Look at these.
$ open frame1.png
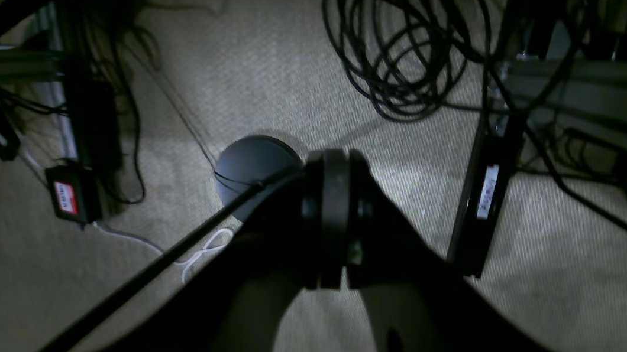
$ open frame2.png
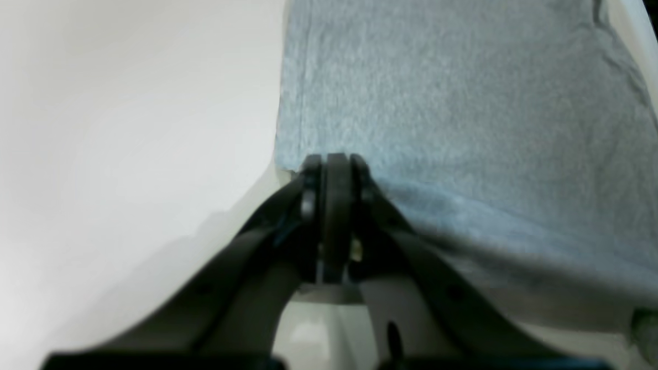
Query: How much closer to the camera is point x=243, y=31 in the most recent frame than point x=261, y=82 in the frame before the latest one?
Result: 14.7 cm
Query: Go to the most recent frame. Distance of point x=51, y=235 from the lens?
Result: About 16.3 cm
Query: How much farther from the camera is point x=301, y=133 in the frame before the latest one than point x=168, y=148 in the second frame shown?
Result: 18.5 cm
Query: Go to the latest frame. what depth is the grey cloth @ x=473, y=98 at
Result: About 30.1 cm
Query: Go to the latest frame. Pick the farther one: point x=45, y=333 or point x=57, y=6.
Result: Point x=57, y=6
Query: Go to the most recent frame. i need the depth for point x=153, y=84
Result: About 19.6 cm
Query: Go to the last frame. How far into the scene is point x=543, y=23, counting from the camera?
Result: About 36.7 cm
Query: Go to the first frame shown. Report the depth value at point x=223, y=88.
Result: About 38.9 cm
